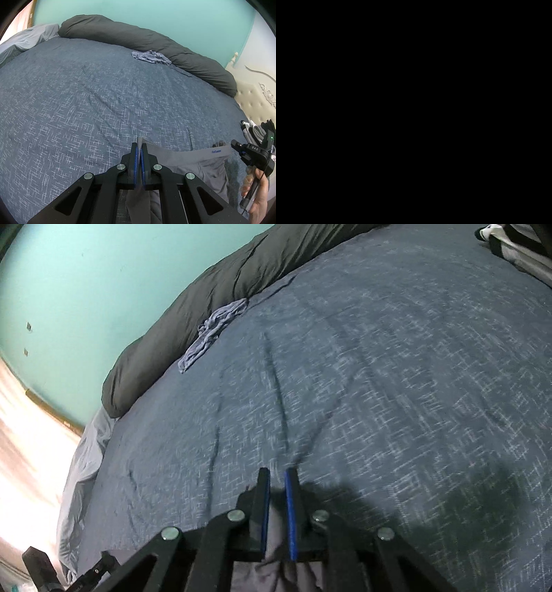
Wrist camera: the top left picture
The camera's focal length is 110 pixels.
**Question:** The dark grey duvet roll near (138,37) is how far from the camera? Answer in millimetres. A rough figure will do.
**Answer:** 589

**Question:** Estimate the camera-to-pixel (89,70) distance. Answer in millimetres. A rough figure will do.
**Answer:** 307

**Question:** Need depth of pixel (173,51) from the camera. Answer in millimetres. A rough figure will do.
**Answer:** 666

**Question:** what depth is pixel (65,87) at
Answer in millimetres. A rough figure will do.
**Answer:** 223

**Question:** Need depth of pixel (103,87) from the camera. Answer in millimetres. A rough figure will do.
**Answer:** 273

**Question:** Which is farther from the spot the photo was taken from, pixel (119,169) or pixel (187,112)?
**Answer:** pixel (187,112)

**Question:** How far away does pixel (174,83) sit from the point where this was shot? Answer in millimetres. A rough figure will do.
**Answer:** 473

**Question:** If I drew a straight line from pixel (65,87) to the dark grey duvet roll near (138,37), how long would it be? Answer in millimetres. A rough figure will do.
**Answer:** 630

